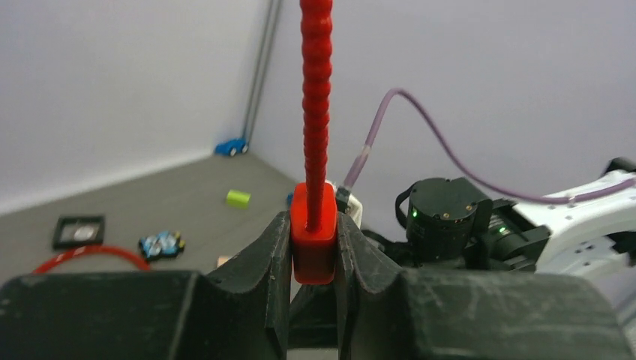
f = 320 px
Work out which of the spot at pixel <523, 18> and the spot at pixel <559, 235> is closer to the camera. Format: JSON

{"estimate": "spot at pixel <559, 235>"}

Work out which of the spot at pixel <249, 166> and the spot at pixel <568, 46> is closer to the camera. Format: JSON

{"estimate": "spot at pixel <568, 46>"}

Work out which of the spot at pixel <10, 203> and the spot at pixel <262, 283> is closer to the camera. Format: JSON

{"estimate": "spot at pixel <262, 283>"}

